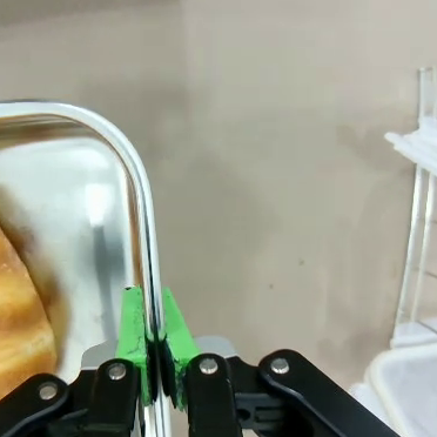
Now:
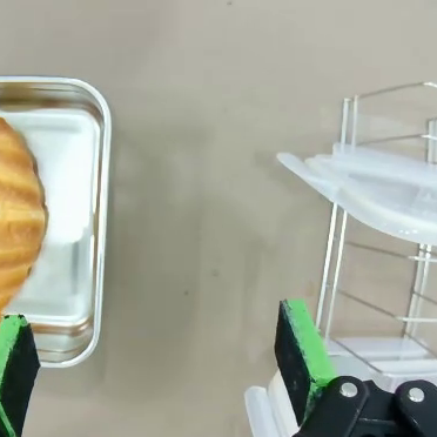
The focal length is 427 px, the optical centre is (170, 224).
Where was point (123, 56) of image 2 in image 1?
[187, 24]
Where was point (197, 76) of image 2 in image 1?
[271, 45]
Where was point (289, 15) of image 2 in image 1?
out of view
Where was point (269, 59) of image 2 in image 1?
[344, 24]
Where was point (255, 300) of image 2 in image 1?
[341, 287]
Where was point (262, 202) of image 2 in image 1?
[347, 182]
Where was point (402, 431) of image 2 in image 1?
on the gripper
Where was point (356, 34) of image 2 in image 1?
out of view
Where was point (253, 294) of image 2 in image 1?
[339, 281]
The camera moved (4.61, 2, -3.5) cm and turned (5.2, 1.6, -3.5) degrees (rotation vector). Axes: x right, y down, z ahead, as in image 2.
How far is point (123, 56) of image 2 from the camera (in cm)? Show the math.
Match in image 1: (187, 24)
Lens distortion: too large to triangulate
Depth ~ 30.6 cm
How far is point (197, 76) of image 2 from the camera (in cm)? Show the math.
Match in image 1: (271, 45)
Lens distortion: too large to triangulate
Depth ~ 31.2 cm
